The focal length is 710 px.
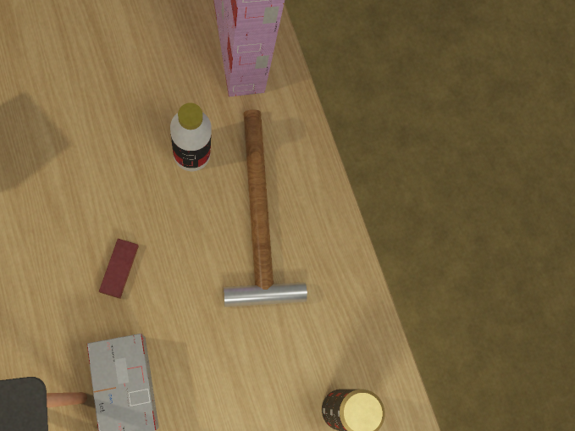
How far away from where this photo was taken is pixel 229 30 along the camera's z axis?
900 millimetres

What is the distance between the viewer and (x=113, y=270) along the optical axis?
93.4 centimetres

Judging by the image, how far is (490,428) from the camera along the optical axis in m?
1.766

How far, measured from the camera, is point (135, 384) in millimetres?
853

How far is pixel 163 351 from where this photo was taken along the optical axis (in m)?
0.932

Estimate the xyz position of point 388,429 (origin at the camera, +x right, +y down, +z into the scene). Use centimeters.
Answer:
(13.4, 28.4, 94.3)

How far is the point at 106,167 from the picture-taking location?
3.220 ft

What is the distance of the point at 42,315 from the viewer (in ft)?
3.033

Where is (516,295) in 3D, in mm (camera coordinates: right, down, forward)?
(596, 210, 1856)

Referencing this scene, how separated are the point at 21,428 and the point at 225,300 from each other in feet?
1.118

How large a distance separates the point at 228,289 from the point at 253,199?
0.421ft

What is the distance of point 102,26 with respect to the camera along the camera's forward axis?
1.030 m

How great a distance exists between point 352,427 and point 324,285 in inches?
8.85

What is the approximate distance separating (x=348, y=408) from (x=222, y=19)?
1.763 ft

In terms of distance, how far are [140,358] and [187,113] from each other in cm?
30.4

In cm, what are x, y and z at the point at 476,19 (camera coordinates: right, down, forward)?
(54.1, -56.3, 203.9)

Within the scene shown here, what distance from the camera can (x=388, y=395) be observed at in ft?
3.128
